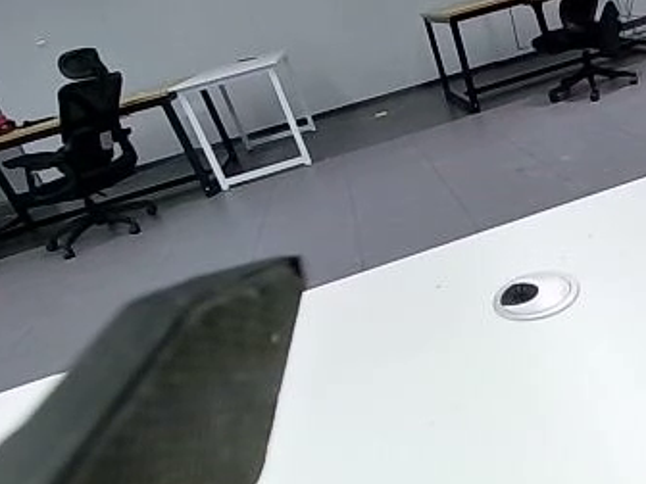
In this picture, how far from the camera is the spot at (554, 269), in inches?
15.9 in
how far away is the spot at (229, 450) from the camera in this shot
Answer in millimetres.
77 mm
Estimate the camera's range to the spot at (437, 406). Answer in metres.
0.321 m
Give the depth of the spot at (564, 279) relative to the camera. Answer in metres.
0.389 m
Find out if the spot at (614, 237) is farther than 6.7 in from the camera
yes
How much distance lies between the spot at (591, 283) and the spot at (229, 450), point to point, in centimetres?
35.7 cm
